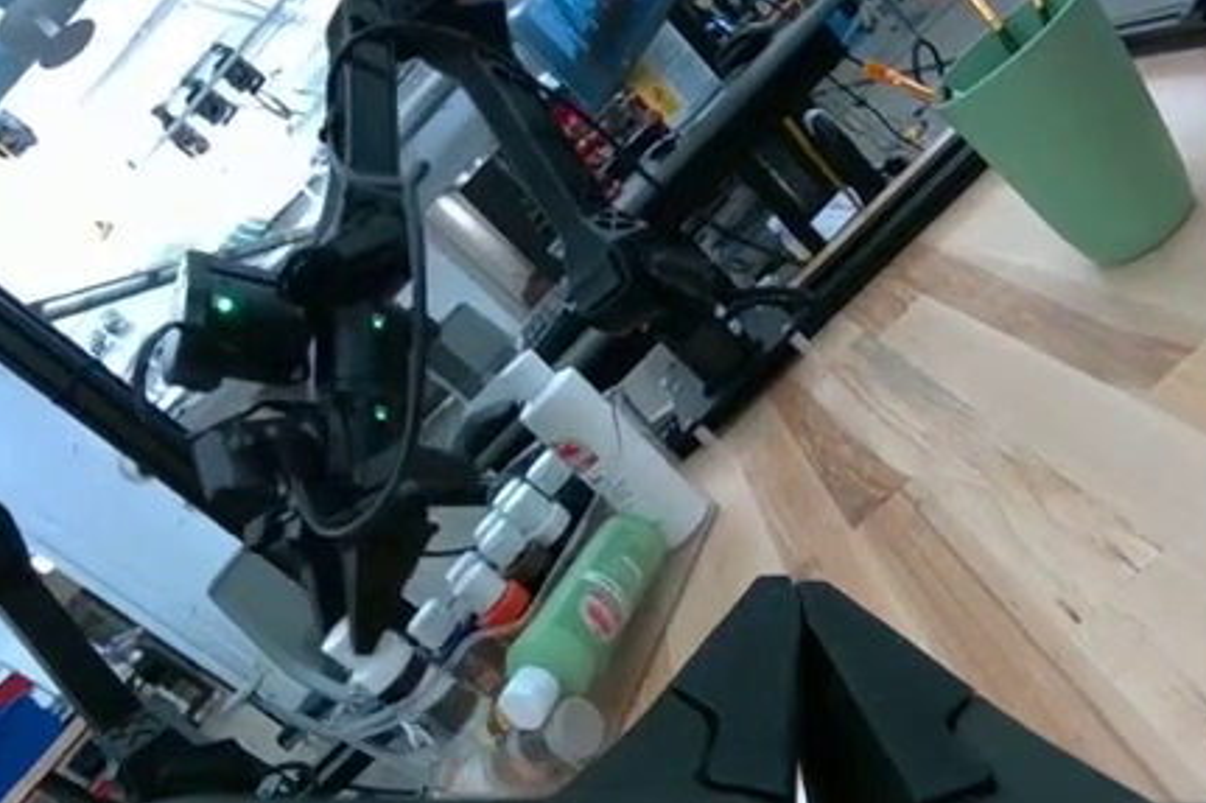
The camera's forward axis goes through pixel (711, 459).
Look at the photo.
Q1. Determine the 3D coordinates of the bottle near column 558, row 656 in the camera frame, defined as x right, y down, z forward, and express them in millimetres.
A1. (-89, 110, 522)

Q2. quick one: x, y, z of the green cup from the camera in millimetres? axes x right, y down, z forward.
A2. (150, -159, 407)

